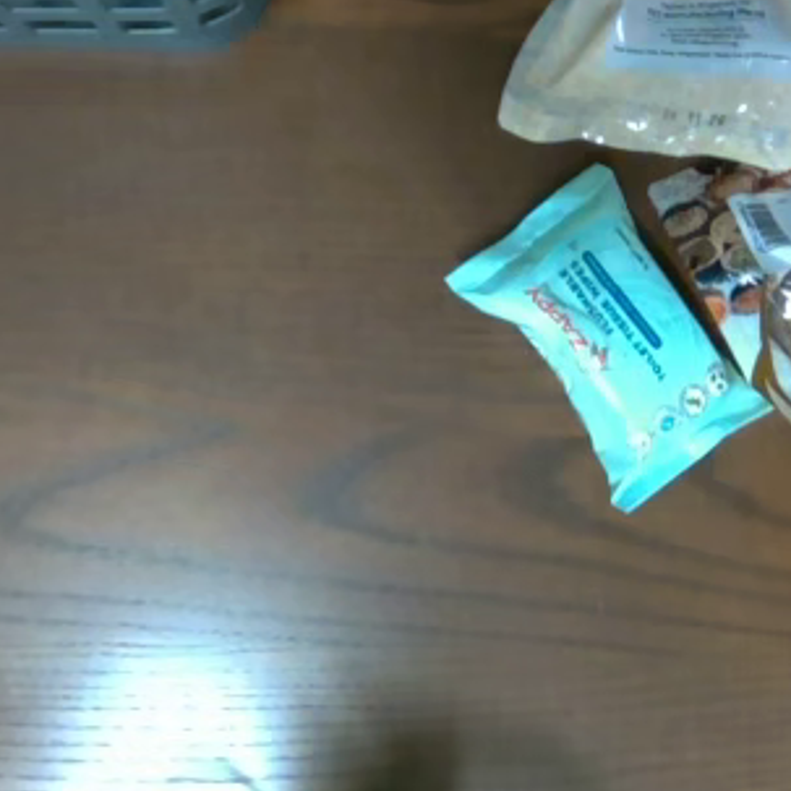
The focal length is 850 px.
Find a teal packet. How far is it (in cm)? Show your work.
Location: (567, 280)
Edge pixels: (525, 221), (700, 458)
Apparent size = sqrt((700 - 525)**2 + (458 - 221)**2) = 295 px
True size ~ 12.4 cm
Depth = focal length * true size / apparent size = 850 * 12.4 / 295 = 35.7 cm
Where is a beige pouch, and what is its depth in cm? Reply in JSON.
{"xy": [685, 58], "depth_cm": 33.0}
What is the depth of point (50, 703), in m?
0.376
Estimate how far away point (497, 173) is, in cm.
38.1
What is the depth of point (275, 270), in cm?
37.9
